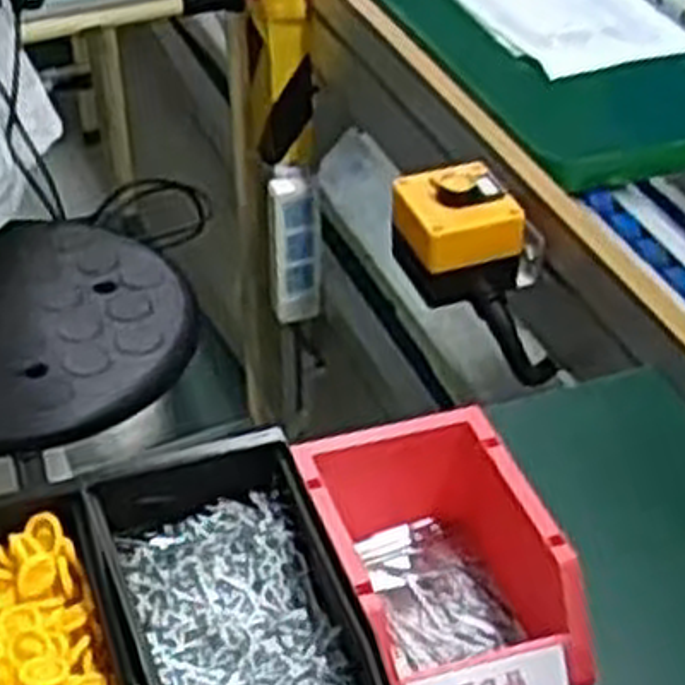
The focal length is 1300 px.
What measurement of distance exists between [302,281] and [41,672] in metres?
0.91

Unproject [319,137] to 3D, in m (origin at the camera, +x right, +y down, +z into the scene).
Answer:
(-0.024, -0.209, 1.380)

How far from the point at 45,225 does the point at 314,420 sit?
1.610 feet

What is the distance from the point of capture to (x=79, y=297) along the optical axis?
1093 mm

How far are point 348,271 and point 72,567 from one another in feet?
3.05

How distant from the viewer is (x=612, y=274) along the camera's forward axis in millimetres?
868

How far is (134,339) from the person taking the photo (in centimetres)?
105.5

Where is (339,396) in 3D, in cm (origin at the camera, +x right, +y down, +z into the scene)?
(-0.3, 6.4, 151.8)

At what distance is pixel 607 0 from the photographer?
1162 mm

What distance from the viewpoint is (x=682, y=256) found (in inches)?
35.73

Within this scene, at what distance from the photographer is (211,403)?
1.83 metres

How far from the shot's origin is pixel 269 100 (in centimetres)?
137.2

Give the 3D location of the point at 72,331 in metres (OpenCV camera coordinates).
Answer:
(-0.218, -0.008, 1.057)

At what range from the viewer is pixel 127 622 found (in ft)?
1.83

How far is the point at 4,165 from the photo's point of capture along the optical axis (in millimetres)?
1104
